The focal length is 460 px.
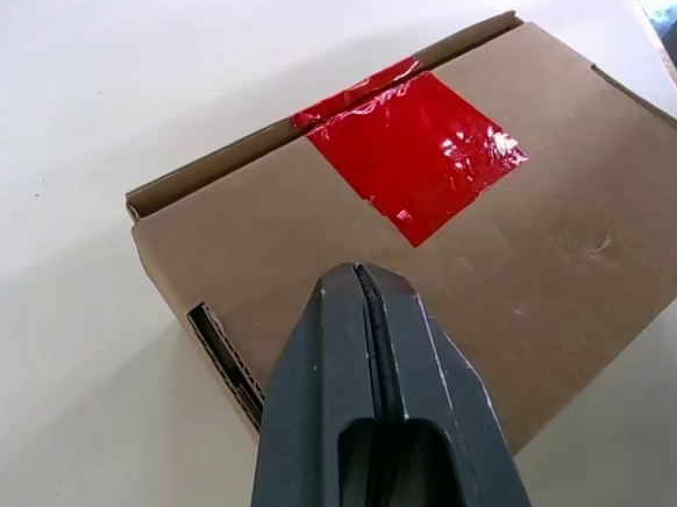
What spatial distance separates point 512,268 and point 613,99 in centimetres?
7.7

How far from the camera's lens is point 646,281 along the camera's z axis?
4.44 inches

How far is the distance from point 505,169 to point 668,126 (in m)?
0.06

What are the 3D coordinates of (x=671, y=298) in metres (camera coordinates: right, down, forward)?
(0.080, 0.011, 0.111)

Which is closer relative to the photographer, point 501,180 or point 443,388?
point 443,388

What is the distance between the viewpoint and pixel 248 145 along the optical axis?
0.12 m

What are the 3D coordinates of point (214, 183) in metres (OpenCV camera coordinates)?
(-0.031, -0.018, 0.113)

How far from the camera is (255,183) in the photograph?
115 mm

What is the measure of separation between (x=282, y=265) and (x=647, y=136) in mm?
117

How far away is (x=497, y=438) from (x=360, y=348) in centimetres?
2.1

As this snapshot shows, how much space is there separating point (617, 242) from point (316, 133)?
0.08 metres

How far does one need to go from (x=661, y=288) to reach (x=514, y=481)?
0.08 metres

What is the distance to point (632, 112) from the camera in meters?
0.14

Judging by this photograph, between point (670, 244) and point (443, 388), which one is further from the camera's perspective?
point (670, 244)

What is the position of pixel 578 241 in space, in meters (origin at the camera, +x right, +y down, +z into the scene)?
(0.061, -0.003, 0.117)

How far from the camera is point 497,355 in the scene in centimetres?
10.0

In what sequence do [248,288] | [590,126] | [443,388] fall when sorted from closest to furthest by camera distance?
[443,388]
[248,288]
[590,126]

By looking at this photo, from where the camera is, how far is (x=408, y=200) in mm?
119

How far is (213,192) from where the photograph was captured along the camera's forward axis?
0.11 meters

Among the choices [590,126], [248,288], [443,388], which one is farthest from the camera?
[590,126]

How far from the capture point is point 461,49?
0.504 ft

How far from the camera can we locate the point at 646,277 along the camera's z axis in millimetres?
113
